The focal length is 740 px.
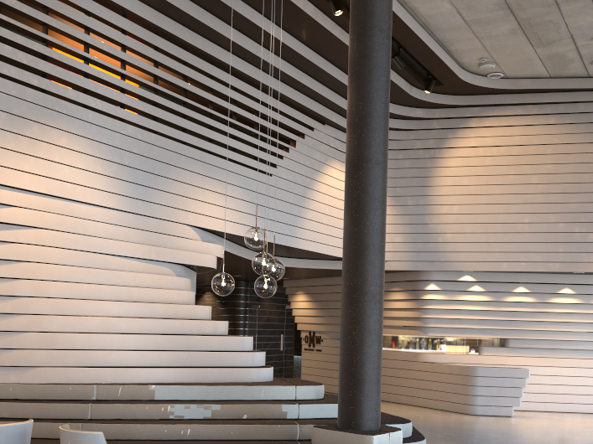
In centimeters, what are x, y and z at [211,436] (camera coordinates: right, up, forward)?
(-87, -220, 739)

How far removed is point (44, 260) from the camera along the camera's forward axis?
7718 mm

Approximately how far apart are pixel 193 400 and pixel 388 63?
399cm

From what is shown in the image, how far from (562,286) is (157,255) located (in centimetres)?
851

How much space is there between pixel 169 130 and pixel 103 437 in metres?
5.12

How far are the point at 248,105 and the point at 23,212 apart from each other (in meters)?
4.67

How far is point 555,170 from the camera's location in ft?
45.1

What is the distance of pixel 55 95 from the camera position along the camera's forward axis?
8.11 meters

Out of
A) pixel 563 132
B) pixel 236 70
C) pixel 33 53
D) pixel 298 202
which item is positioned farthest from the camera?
pixel 563 132

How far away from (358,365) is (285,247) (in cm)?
633

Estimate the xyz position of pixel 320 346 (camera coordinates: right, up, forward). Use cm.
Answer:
(58, -298, 1754)

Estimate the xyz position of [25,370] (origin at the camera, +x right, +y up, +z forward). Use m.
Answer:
(-2.79, -1.53, 7.47)

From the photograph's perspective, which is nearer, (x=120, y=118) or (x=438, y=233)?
(x=120, y=118)

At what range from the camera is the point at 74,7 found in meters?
8.54

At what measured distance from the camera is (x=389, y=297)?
50.2 feet

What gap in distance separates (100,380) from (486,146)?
29.9 ft

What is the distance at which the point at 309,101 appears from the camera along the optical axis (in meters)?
12.7

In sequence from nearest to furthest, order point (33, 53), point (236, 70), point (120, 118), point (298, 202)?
point (33, 53)
point (120, 118)
point (236, 70)
point (298, 202)

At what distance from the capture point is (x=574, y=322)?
14863 mm

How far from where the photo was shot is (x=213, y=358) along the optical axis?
27.6 ft

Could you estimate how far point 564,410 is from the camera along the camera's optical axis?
47.4 feet

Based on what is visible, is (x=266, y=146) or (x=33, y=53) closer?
(x=33, y=53)

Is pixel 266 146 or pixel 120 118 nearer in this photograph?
pixel 120 118
